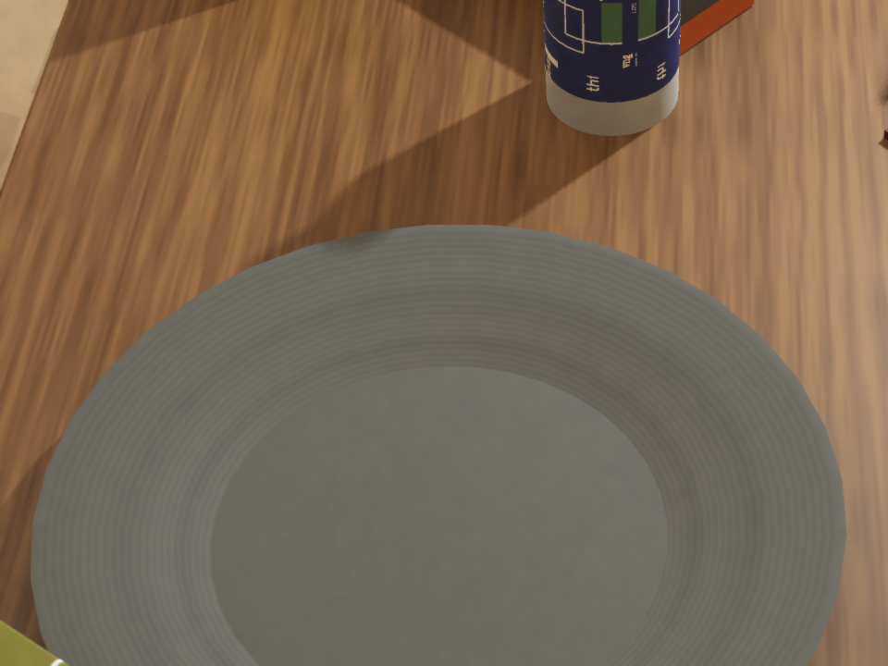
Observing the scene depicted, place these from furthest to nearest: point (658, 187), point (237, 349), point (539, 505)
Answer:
point (658, 187)
point (237, 349)
point (539, 505)

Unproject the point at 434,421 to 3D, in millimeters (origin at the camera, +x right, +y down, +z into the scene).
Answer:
(-3, 27, 627)

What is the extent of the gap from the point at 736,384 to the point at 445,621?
0.115 m

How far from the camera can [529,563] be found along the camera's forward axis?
58.7cm

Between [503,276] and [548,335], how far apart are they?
0.026 m

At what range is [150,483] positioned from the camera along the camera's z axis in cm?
60.7

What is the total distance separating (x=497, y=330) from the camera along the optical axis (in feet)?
2.118

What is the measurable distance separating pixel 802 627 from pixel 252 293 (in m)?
0.206

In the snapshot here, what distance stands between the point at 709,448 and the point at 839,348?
66 millimetres

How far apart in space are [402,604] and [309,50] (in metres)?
0.259

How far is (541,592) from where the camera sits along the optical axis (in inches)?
22.83

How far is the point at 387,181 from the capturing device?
709 mm

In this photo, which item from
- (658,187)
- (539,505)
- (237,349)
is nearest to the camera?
(539,505)

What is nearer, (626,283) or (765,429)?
(765,429)

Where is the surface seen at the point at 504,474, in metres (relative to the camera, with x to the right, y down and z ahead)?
(0.018, 0.041, 0.611)

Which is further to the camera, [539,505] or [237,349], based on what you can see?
[237,349]

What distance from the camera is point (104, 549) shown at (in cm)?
58.7

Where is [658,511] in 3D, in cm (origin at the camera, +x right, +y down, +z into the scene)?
(6.2, 5.1, 59.7)

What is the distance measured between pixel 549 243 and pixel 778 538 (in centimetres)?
13.2

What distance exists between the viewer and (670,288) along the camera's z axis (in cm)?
64.1

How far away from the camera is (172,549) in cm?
59.3

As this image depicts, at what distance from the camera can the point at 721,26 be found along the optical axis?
2.481 ft
